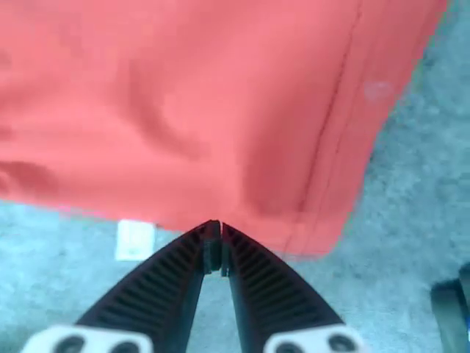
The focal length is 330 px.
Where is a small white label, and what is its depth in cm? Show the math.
Pixel: (136, 235)
Edges: (117, 240), (154, 240)
Size in pixels = 154 - 117 = 37 px
Actual size ≈ 2.0 cm
Depth = focal length × actual size / size in pixels = 330 × 2.0 / 37 = 17.8 cm
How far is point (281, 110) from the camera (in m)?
0.122
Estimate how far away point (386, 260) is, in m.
0.157
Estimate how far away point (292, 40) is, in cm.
10.8
